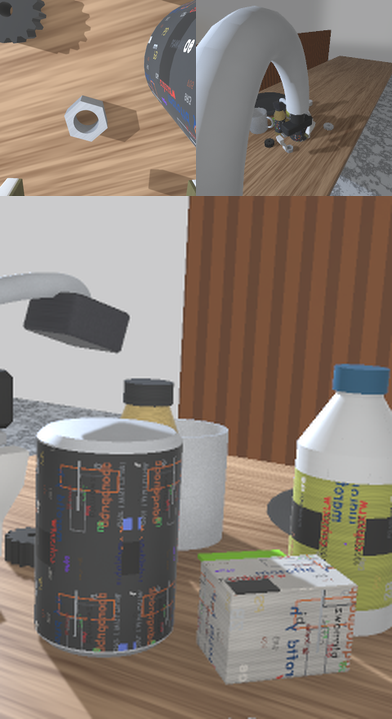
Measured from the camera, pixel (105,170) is 6.7 inches away.
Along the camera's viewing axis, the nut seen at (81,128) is 6.0 inches out.
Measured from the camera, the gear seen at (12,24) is 4.9 inches away.
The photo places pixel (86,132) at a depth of 5.8 inches.
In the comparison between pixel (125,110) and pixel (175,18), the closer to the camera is pixel (175,18).
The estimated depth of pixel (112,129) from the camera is 6.3 inches.
